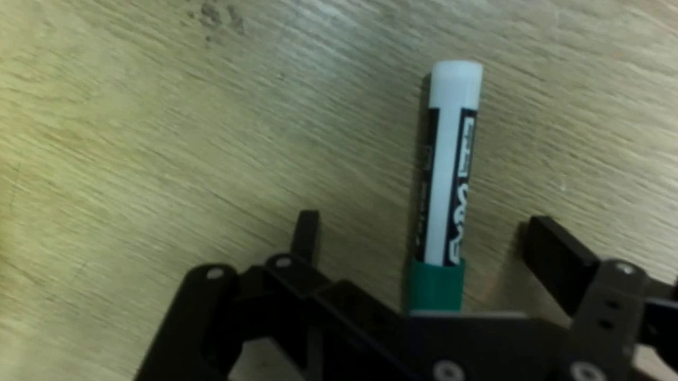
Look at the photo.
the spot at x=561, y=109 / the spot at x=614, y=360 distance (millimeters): 120
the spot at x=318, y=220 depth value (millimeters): 149
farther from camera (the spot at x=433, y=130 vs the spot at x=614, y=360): spot at x=433, y=130
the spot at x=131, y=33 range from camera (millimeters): 162
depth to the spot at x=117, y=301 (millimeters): 177
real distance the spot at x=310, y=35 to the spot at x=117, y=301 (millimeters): 147
